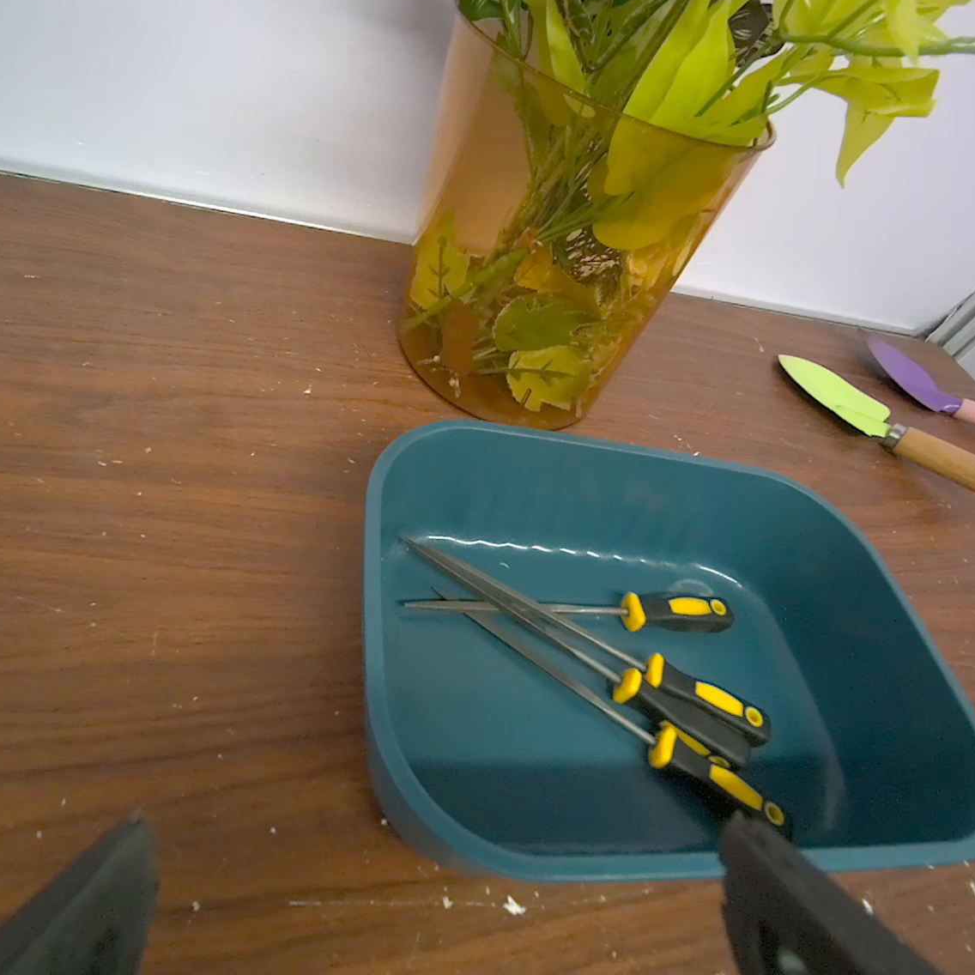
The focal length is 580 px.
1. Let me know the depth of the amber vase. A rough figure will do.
~27 cm
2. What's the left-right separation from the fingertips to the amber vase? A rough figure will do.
right 7 cm
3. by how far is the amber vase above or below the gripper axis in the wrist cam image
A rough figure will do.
up 8 cm
